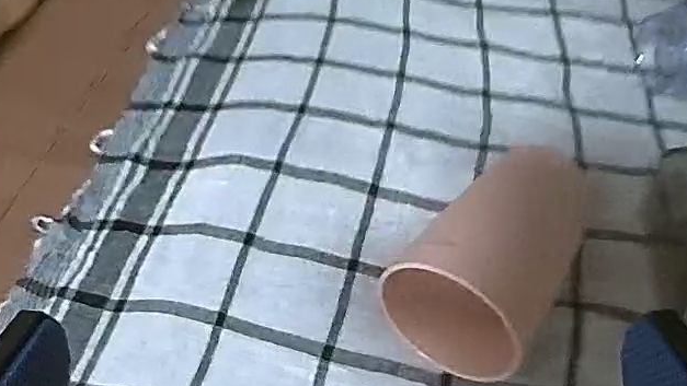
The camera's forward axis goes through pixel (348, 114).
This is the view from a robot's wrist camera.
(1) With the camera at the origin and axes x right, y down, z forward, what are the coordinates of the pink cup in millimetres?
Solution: 64, 73, 264
